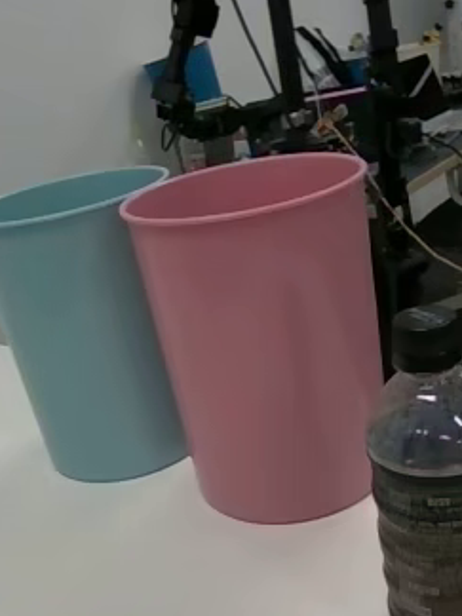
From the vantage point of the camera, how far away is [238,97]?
2.516 metres

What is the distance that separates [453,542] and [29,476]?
404mm

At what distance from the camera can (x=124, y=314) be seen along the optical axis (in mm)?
557

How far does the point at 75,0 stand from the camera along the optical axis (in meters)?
1.971

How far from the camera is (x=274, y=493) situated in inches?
19.52

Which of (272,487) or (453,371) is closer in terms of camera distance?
(453,371)

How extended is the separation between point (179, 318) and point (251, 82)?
2231 mm

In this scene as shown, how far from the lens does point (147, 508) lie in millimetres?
556

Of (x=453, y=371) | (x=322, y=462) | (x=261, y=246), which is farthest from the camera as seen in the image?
(x=322, y=462)

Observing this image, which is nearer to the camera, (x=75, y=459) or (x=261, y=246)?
(x=261, y=246)

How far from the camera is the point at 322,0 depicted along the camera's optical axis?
2.873 m

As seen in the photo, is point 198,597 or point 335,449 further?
point 335,449

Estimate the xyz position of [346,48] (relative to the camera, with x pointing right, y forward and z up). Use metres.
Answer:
(0.464, 3.032, 1.031)

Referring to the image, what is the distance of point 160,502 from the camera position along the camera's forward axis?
0.559 metres

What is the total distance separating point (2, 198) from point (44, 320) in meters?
0.144

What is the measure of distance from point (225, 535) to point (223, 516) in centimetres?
2.1

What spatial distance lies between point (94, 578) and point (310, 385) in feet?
0.640

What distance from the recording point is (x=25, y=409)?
0.761 m

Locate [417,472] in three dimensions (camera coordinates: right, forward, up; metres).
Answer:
(0.084, 0.331, -0.075)

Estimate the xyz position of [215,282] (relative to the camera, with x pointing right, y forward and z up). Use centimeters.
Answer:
(-0.9, 44.2, 1.4)

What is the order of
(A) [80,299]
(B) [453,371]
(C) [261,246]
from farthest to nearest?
(A) [80,299]
(C) [261,246]
(B) [453,371]

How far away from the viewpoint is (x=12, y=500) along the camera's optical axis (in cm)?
60.2

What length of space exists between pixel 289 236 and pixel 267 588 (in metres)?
0.214
